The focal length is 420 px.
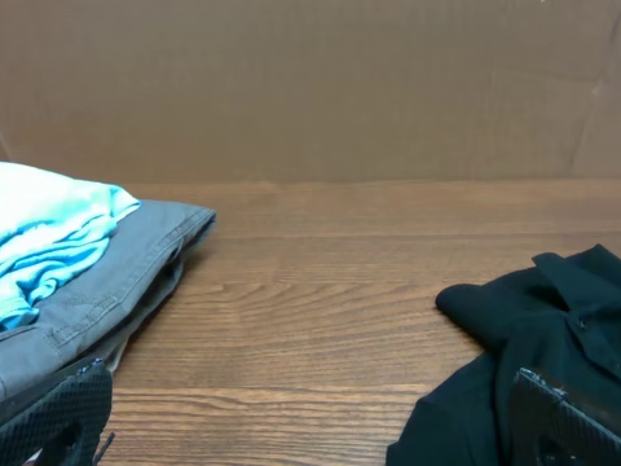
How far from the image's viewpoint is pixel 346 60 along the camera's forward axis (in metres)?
0.529

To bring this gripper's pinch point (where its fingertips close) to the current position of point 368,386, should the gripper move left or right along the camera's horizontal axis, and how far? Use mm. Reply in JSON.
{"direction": "right", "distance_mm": 41}

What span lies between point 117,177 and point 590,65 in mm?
664

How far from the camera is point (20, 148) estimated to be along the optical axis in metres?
0.602

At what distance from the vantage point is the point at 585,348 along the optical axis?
30.1 cm

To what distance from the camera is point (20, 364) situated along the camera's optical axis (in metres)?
0.223

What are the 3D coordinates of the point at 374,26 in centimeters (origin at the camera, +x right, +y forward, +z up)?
(7.8, 50.7, 25.0)

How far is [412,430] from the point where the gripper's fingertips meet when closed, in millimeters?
192

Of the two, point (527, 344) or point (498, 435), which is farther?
point (527, 344)

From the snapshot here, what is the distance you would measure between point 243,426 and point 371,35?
1.491ft

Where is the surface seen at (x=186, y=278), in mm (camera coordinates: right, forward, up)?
(-122, 416, -45)

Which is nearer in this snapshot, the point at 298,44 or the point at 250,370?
the point at 250,370

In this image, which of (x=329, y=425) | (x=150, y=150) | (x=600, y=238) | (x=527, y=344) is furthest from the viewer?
(x=150, y=150)

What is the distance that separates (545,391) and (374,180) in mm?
545

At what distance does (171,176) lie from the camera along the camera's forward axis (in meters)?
0.620

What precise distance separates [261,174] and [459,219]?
0.924ft

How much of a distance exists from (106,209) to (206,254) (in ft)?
0.368

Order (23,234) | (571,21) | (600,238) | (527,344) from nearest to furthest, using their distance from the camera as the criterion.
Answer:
(527,344)
(23,234)
(600,238)
(571,21)

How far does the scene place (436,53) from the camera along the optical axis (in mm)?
522

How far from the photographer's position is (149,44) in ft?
1.717

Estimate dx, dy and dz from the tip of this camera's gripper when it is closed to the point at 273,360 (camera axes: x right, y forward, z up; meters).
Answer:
(-0.028, 0.228, -0.064)

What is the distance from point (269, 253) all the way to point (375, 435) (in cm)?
23.2

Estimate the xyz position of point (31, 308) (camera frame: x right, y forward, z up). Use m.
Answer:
(-0.186, 0.279, -0.051)

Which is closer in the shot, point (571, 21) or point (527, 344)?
point (527, 344)

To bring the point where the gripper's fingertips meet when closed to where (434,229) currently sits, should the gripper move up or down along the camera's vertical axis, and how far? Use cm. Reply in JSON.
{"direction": "up", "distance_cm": 3.8}

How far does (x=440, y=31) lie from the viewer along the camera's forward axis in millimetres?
509

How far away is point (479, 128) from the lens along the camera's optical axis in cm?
57.3
